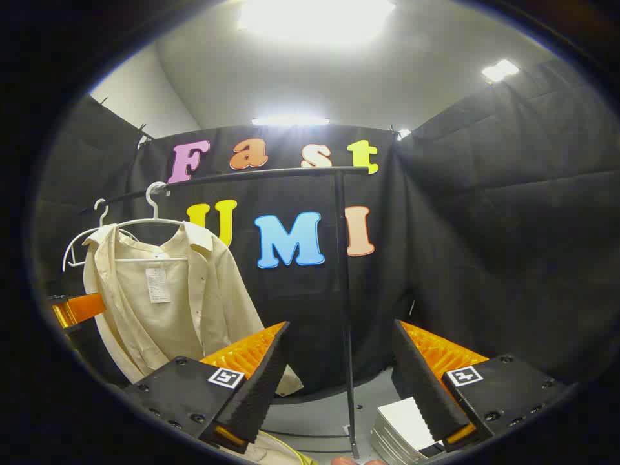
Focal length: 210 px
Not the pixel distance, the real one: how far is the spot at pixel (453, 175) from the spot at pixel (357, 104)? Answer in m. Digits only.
1.939
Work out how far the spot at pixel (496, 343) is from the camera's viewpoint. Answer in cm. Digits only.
43.5
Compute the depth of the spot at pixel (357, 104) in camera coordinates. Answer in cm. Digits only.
203.2
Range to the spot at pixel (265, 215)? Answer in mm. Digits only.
1164
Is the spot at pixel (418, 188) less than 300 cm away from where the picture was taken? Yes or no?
Yes
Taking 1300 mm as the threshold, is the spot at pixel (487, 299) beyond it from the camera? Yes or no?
No
